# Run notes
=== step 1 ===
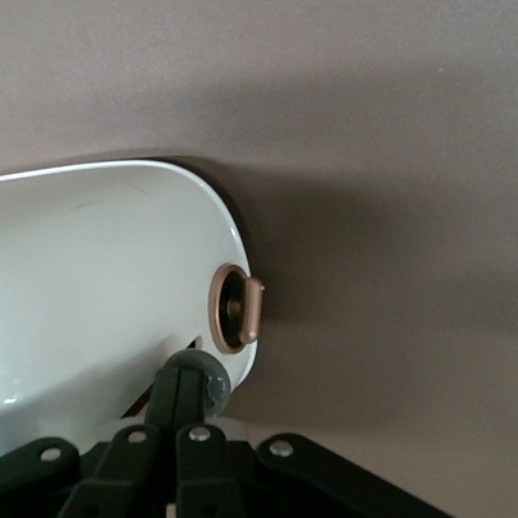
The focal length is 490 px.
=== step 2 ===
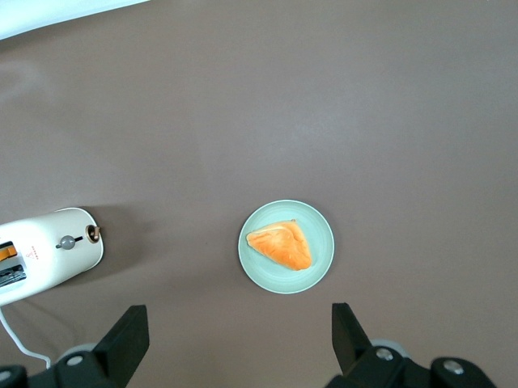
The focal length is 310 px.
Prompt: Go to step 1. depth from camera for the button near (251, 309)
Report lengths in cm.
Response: about 21.6 cm

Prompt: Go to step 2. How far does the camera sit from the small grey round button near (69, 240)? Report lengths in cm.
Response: about 52.9 cm

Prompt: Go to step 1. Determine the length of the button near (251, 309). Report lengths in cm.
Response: about 3.9 cm

